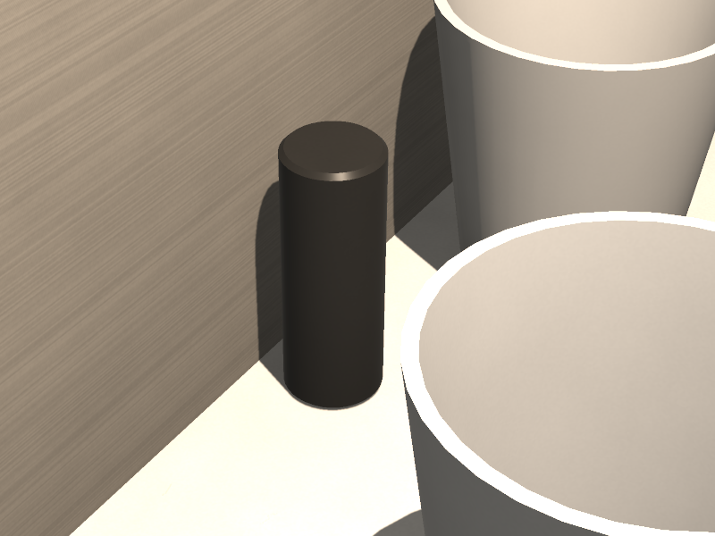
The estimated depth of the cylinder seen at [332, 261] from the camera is 35.7 centimeters.
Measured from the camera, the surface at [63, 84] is 29.5 centimeters away.
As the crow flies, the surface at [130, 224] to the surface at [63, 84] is 4.4 centimeters.
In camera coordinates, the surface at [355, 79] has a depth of 39.5 centimeters.
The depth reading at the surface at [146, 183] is 33.0 centimeters.
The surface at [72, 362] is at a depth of 32.8 centimeters.
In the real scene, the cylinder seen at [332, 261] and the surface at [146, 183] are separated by 5.1 centimeters, point to point.
